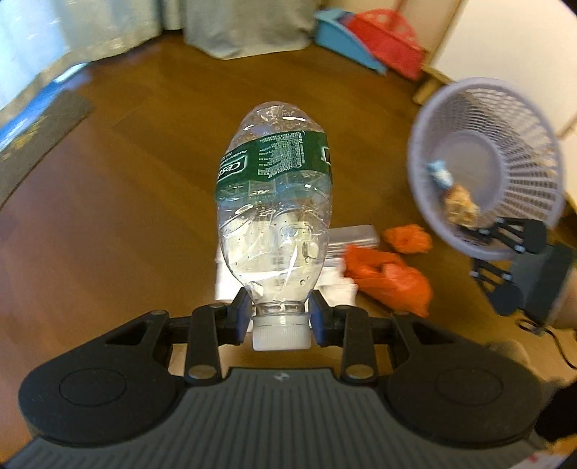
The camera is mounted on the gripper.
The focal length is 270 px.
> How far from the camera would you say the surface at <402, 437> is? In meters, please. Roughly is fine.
~0.04 meters.
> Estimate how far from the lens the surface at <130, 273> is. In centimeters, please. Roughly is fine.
~34 centimeters.
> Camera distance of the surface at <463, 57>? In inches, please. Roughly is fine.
~16 inches.
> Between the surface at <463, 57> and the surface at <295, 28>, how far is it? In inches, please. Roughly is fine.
~18 inches.
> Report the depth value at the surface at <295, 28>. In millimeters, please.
~570 millimeters.
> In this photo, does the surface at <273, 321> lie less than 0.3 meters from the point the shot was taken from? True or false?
True.
